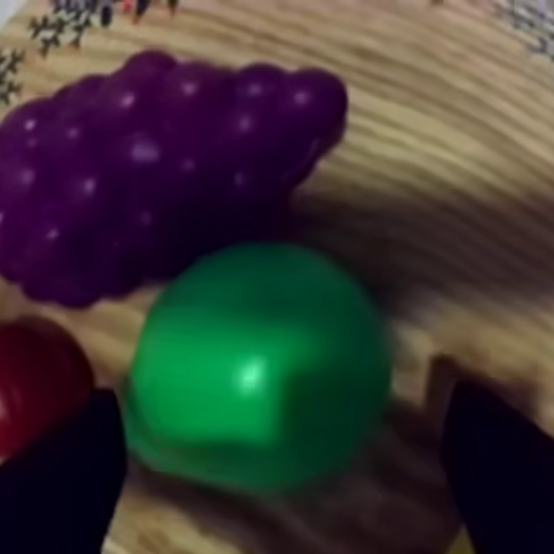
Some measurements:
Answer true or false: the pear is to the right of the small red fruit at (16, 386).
true
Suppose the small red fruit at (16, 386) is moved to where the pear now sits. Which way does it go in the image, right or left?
right
